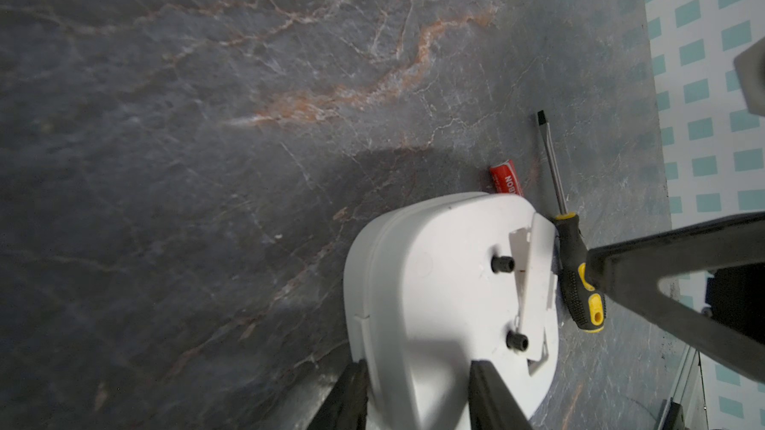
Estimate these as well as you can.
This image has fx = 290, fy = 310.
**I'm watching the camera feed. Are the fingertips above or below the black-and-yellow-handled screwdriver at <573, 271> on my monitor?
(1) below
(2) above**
(1)

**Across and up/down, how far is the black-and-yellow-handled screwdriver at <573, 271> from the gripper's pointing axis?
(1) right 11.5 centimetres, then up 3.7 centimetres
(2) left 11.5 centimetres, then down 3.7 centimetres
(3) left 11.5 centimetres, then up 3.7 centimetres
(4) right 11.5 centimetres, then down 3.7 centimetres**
(4)

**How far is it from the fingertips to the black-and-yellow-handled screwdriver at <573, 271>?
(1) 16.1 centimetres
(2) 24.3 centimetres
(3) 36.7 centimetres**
(1)

